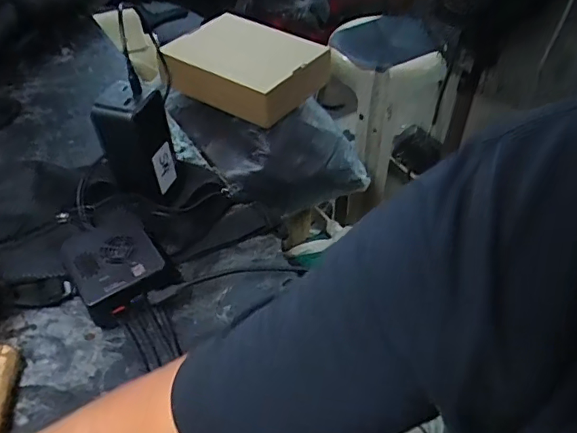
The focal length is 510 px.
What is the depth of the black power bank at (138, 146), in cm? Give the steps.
Opposite edges: (123, 80), (146, 195)
Physical size ≈ 11.9 cm
Apparent size = √((146 − 123)² + (195 − 80)²) = 117 px
Distance = focal length × physical size ÷ apparent size = 510 × 11.9 ÷ 117 = 51.9 cm
